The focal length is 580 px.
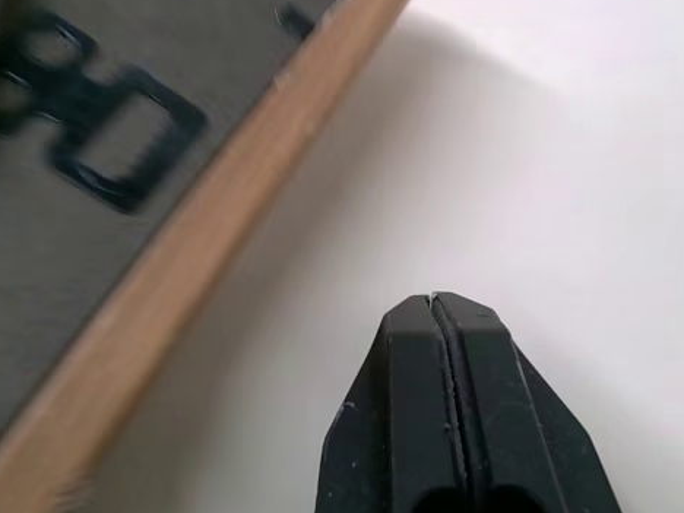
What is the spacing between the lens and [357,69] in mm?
104

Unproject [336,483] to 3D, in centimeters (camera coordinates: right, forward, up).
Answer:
(0.0, 6.2, -2.4)

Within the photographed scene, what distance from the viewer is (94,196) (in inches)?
3.53

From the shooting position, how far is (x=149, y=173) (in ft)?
0.29

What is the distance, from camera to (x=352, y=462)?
6.4cm

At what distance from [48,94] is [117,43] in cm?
1.4

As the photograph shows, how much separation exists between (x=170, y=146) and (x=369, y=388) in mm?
49

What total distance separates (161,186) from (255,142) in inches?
0.60

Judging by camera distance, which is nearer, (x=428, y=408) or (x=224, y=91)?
(x=428, y=408)

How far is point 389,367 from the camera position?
0.07 metres

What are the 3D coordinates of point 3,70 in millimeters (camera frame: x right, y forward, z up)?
(-56, 98, 31)

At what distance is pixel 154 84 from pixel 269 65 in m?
0.02

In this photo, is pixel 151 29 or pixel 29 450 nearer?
pixel 29 450

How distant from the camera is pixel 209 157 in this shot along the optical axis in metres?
0.09

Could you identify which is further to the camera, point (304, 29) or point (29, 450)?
point (304, 29)

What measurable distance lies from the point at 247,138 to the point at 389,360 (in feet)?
0.13

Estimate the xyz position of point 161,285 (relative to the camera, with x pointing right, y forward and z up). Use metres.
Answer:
(-0.023, 0.074, -0.004)

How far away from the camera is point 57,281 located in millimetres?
82

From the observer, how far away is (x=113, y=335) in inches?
2.76

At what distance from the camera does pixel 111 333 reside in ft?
0.23
